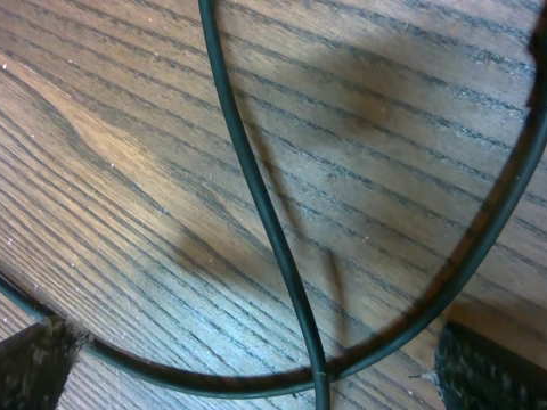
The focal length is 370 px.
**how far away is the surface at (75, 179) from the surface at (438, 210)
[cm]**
11.5 cm

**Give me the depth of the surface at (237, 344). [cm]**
11.8 cm

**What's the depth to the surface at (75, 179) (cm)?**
12.5 cm

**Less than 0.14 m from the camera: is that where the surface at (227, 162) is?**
yes

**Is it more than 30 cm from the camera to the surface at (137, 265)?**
no

